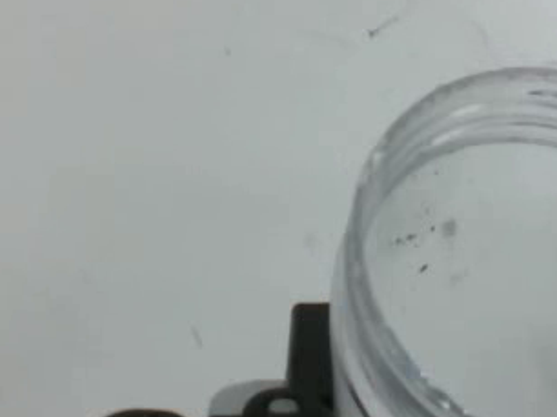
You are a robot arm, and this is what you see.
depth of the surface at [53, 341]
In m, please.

0.451 m

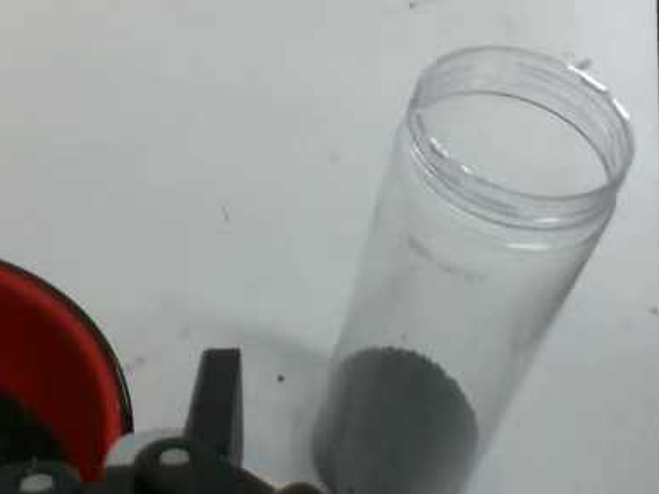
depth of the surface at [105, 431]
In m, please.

0.337 m

